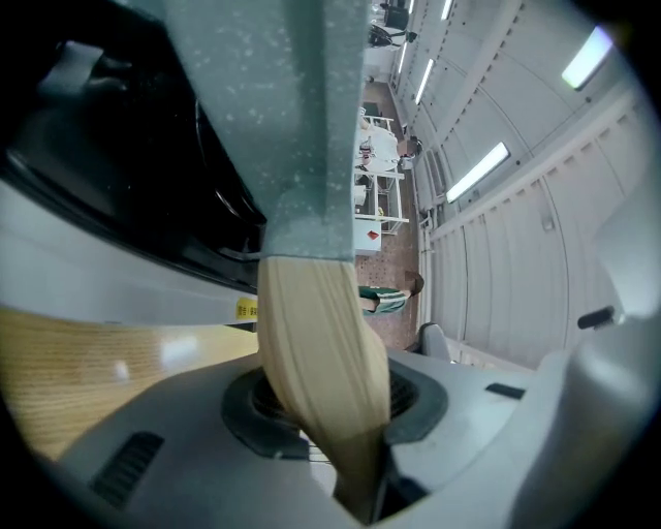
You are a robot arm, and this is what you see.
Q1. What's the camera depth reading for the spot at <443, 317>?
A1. Around 2.45 m.

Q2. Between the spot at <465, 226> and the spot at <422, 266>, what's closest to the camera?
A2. The spot at <465, 226>.

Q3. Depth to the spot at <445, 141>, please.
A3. Around 2.34 m.

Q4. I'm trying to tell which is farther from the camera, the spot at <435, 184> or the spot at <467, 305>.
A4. The spot at <435, 184>.

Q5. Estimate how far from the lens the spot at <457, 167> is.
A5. Around 2.17 m.

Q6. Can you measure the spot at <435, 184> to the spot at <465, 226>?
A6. Around 1.11 m.

